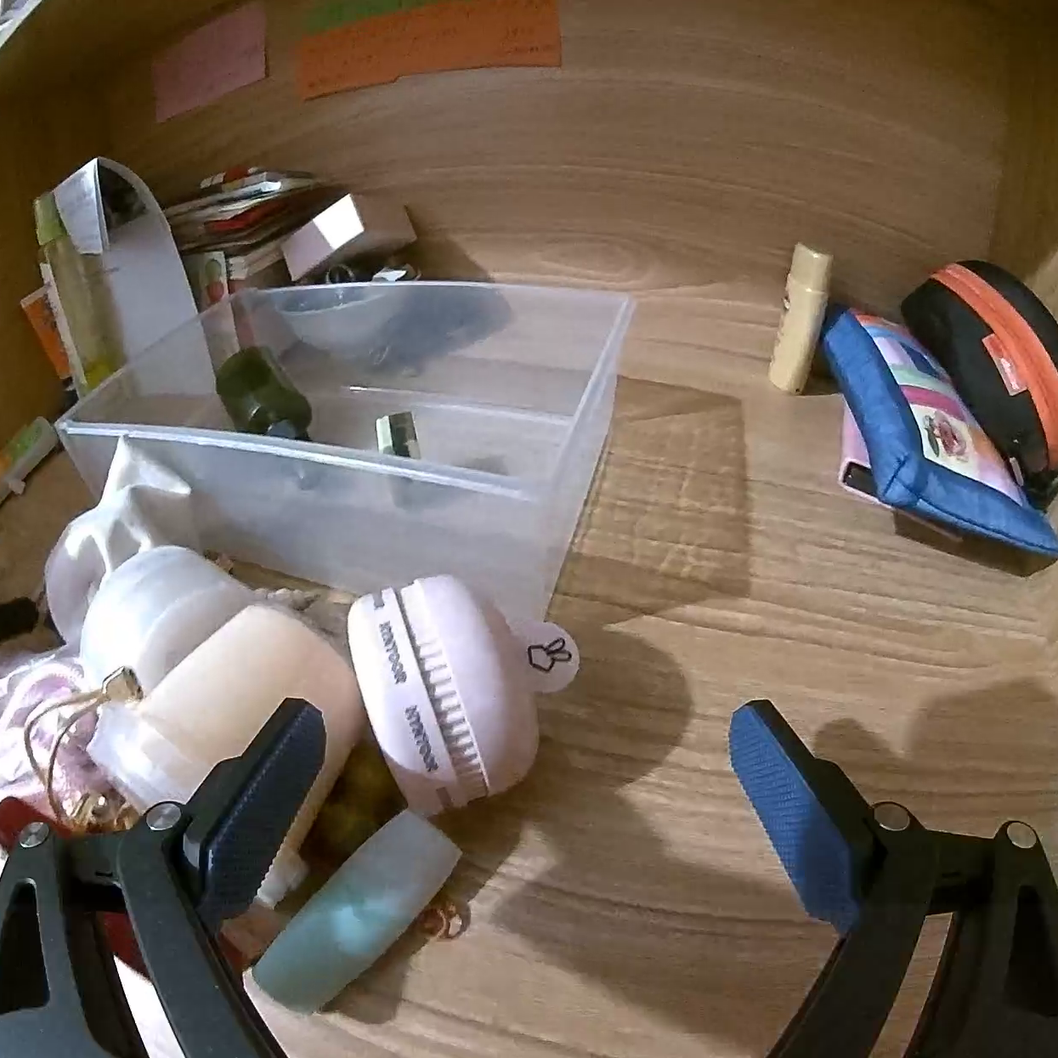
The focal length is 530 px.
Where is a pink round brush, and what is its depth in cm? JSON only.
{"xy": [444, 693], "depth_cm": 11.1}
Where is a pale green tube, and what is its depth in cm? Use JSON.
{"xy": [359, 914], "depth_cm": 10.3}
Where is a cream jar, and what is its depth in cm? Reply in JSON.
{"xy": [236, 681], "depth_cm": 11.1}
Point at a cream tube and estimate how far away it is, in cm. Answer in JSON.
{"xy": [801, 319], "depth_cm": 26.7}
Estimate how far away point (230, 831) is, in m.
0.064
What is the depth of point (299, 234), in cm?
28.9
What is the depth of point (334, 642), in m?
0.134
